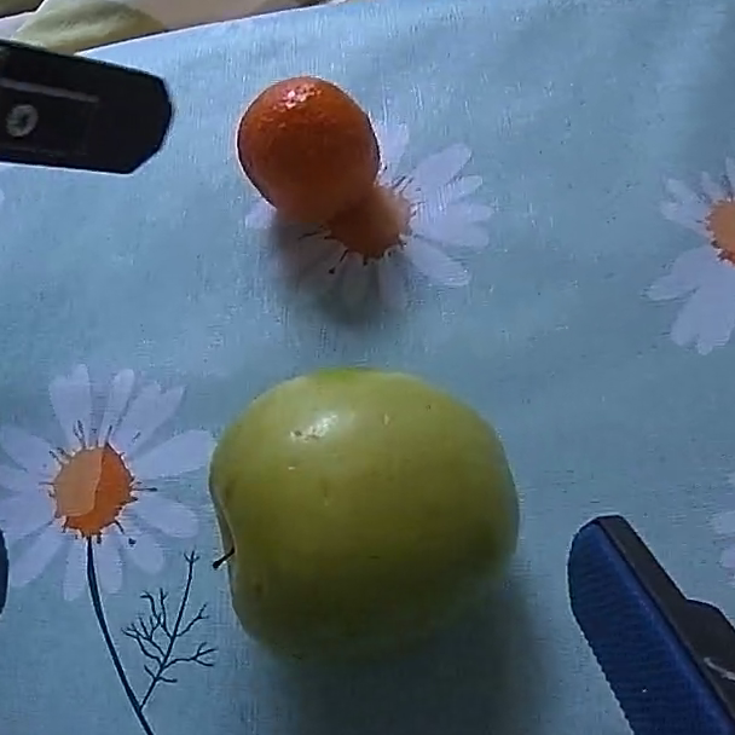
- Tell me if the green apple would slide into a 0.083 m opening without touching the sides. Yes or no?
= yes
- Which has more distance from the camera: the green apple or the light blue daisy cloth?
= light blue daisy cloth
